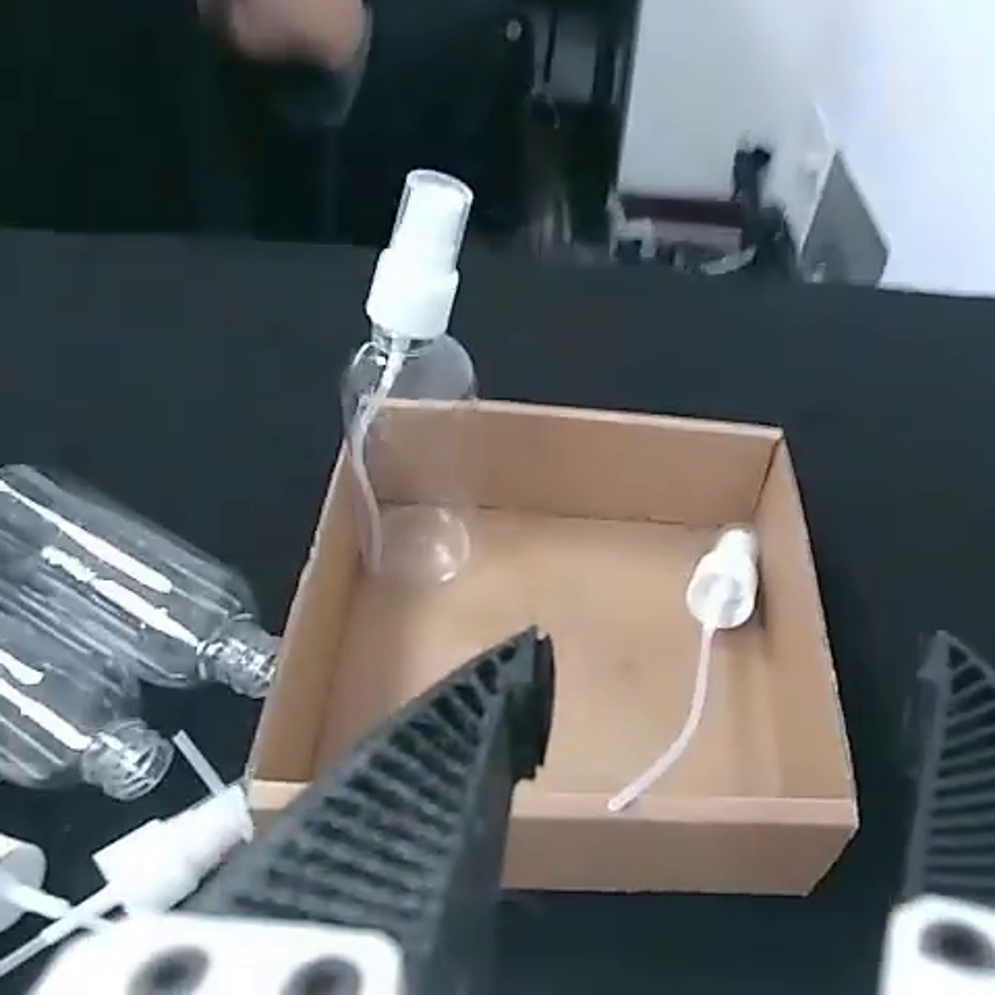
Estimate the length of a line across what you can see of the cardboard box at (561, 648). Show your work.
True size ≈ 15.3 cm
Endpoints: (287, 630), (833, 667)
Size in pixels = √((833 - 287)² + (667 - 630)²) = 547 px
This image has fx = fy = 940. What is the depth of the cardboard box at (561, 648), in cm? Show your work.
Distance = focal length × true size / size in pixels = 940 × 15.3 / 547 = 26.3 cm
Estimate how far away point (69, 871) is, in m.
0.253
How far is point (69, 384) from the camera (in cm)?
36.2
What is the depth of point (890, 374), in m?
0.418
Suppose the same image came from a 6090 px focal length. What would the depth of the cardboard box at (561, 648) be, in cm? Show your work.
Distance = focal length × true size / size in pixels = 6090 × 15.3 / 547 = 170.3 cm
